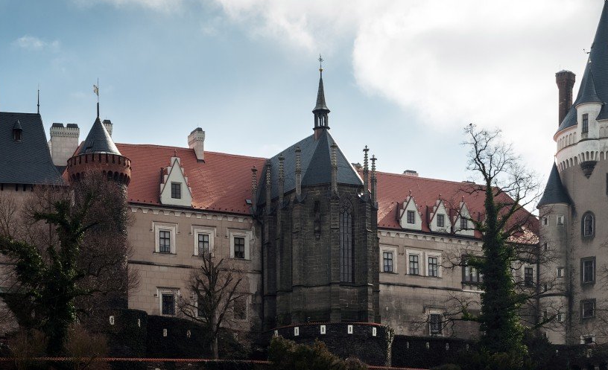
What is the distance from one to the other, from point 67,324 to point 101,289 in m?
6.97

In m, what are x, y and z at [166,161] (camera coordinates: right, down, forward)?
(-7.69, -1.34, 79.41)

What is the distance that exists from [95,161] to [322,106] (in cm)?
1332

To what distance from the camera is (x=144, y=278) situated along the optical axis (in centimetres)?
7480

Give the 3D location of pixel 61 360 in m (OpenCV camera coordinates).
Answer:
(-9.64, 6.99, 56.60)

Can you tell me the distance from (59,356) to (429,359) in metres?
19.7

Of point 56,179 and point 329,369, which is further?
point 56,179

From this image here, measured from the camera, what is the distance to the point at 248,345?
231 ft

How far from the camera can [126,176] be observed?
73.4 meters

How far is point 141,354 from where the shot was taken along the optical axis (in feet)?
215

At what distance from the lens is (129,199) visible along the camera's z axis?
247 feet

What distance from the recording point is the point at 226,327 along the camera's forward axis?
72.6 m

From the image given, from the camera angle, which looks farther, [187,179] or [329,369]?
[187,179]

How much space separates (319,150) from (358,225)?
4975 millimetres

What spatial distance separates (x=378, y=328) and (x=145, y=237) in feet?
47.1

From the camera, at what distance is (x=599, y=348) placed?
75362 mm

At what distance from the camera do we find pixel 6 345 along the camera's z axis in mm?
58907

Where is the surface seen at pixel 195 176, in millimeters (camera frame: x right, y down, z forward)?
(-6110, -505, 79929)

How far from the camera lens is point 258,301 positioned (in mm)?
76875

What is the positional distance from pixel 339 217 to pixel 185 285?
29.8ft
